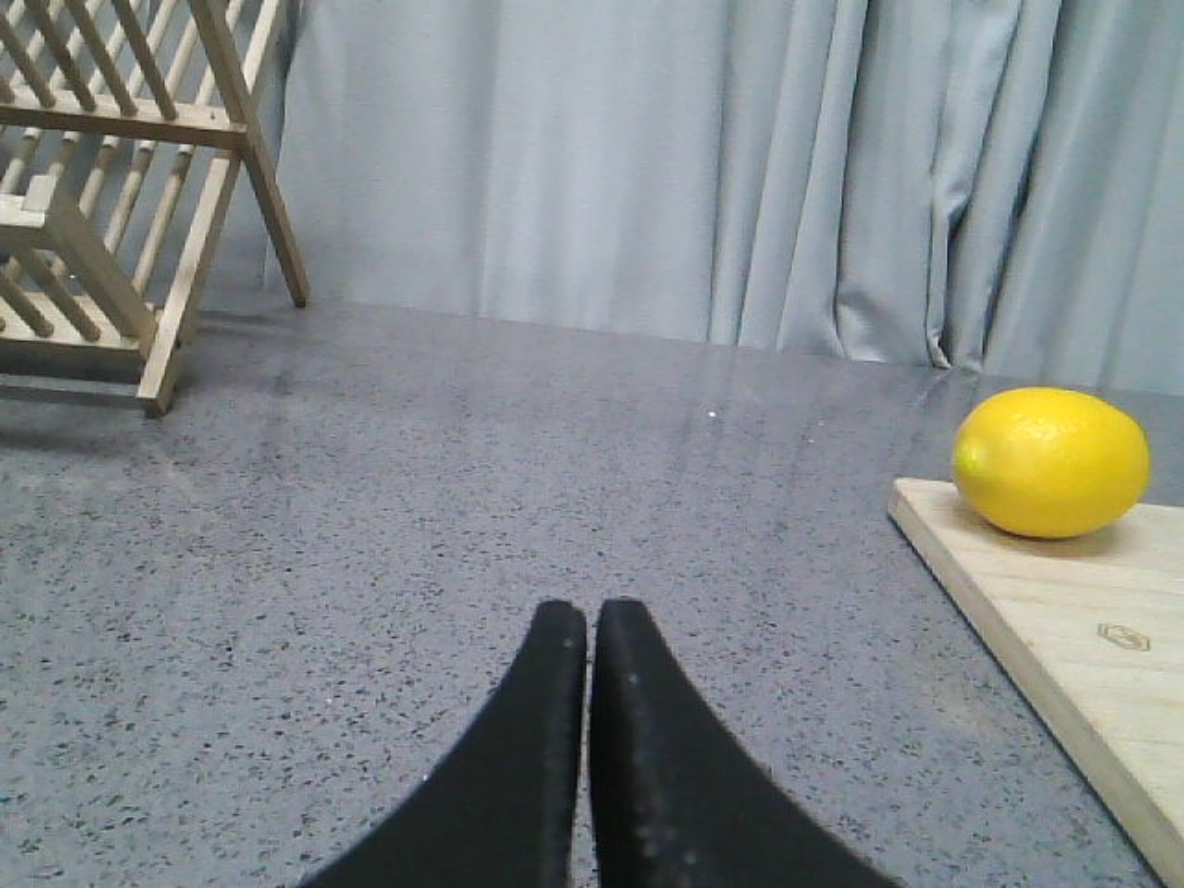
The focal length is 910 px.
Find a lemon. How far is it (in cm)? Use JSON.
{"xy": [1053, 465], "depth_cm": 36.9}
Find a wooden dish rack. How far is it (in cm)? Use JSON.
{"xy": [117, 176], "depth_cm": 55.5}
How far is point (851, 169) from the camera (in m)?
0.737
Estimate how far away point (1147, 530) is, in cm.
42.8
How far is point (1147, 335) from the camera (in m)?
0.794
